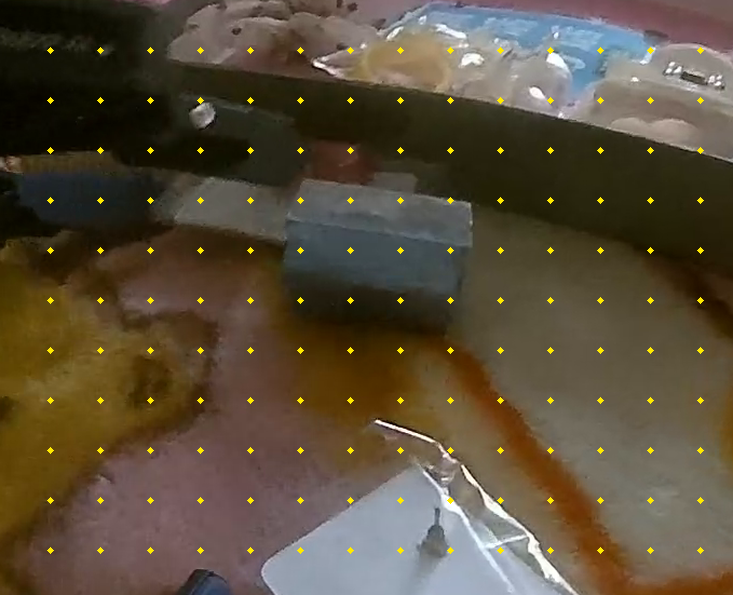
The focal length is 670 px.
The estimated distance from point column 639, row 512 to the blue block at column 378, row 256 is 8.1 cm.
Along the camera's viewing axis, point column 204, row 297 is 18.8 cm out.
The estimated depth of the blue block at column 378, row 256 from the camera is 15.2 cm.
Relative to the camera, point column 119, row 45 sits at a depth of 10.9 cm.
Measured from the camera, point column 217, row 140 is 15.2 cm away.
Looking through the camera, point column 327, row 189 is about 16.4 cm away.
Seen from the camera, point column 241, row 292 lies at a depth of 18.7 cm.
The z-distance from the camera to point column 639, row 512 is 12.6 cm.
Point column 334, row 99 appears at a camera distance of 20.3 cm.
